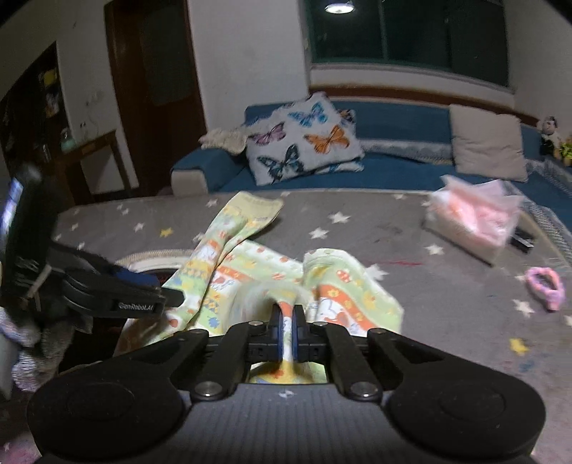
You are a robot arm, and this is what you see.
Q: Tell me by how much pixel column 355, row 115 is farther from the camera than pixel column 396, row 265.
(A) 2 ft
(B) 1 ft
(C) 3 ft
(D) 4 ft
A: D
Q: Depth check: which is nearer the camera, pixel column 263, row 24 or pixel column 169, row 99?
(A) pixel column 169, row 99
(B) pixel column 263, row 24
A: B
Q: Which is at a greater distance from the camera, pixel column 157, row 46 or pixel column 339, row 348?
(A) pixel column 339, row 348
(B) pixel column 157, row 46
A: B
